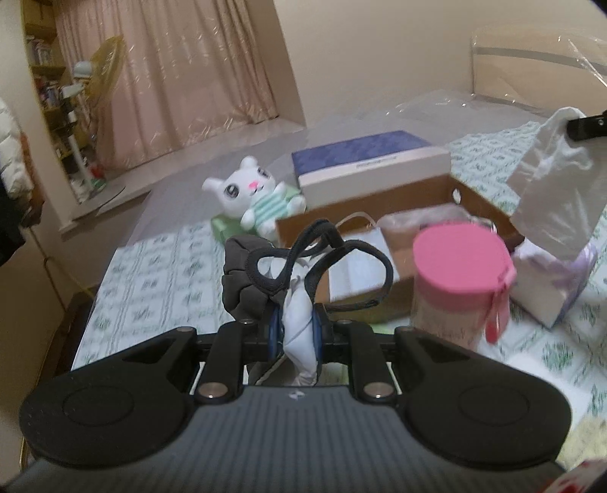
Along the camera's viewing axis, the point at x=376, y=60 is 48.7 in out.
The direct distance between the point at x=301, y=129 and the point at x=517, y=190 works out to 48.4 in.
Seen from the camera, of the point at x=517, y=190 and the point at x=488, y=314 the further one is the point at x=517, y=190.
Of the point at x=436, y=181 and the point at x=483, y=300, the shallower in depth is the point at x=483, y=300.
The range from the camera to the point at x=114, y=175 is 71.3 in.
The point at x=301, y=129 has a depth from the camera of 52.5 in.
